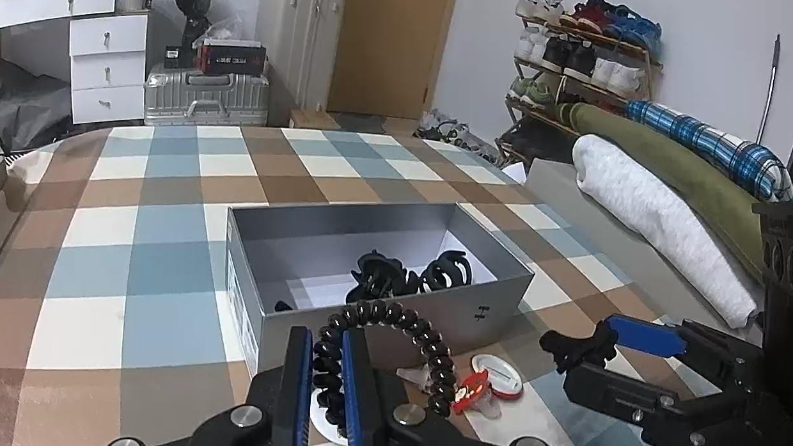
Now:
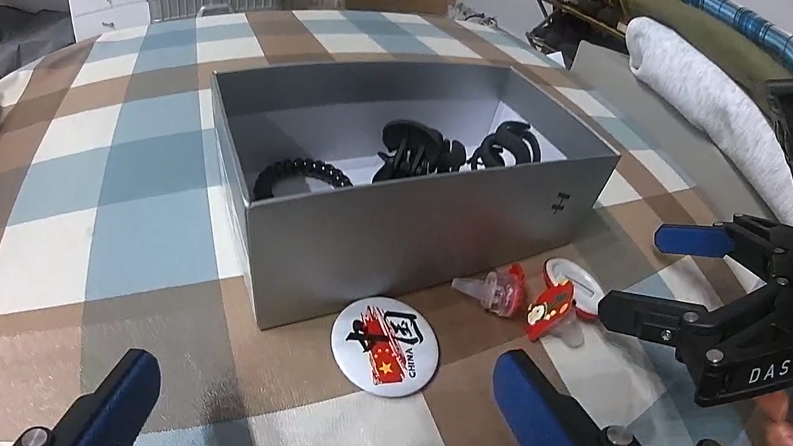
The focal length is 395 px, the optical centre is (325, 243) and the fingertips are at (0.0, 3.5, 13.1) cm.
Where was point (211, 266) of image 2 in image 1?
[220, 351]
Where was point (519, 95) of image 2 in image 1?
[462, 226]
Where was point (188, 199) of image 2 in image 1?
[200, 298]
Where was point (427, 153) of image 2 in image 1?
[392, 283]
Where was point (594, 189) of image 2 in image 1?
[512, 301]
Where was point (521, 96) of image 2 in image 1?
[463, 227]
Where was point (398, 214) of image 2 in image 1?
[364, 323]
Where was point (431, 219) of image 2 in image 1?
[385, 329]
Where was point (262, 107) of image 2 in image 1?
[265, 236]
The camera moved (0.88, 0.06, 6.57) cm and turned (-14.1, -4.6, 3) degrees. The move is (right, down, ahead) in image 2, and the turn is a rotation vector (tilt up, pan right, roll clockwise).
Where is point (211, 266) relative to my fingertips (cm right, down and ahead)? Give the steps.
Match in image 1: (220, 351)
Lens distortion: too large to triangulate
Estimated depth ≈ 16.8 cm
Right of the camera ≈ -5.0 cm
Down from the camera ≈ 1.0 cm
From the fingertips = (right, down, depth) - fingertips = (-5.0, 1.0, 16.8) - (0.0, 3.5, 13.1) = (-5.0, -2.5, 3.7) cm
Would closing now pinch that exact spot? no
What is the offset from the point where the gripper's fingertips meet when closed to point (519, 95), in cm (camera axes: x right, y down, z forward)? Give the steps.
Match in image 1: (462, 226)
Lens distortion: too large to triangulate
Estimated depth ≈ 21.1 cm
Right of the camera ≈ 12.0 cm
Down from the camera ≈ -9.1 cm
From the fingertips = (right, down, depth) - fingertips = (12.0, -9.1, 21.1) - (0.0, 3.5, 13.1) = (12.0, -12.6, 8.0) cm
Would closing now pinch that exact spot? no
